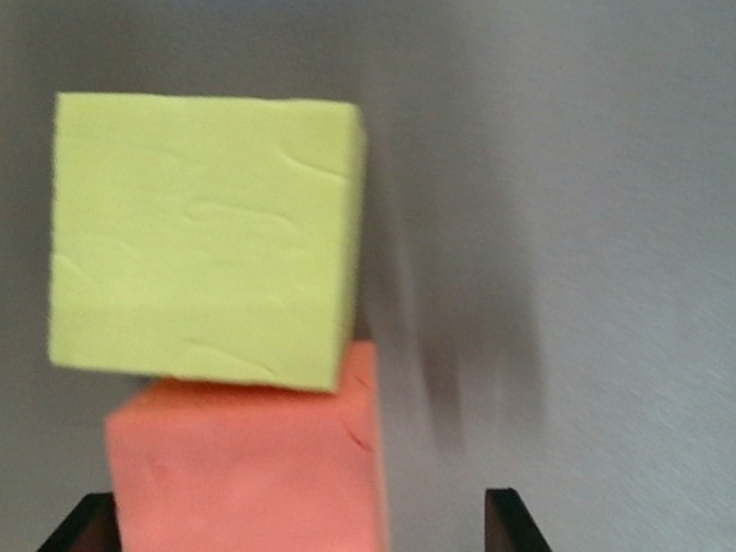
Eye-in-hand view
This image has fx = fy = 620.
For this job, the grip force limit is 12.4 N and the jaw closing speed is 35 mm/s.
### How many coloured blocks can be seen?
There are two coloured blocks.

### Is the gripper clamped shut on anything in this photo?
No, its jaws are open, with a clear gap beside the right one.

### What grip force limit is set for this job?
The grip force limit is 12.4 N.

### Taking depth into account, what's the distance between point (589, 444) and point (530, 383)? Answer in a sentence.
The Euclidean distance from point (589, 444) to point (530, 383) measures 24mm.

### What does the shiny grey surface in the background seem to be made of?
It seems to be made of brushed metal.

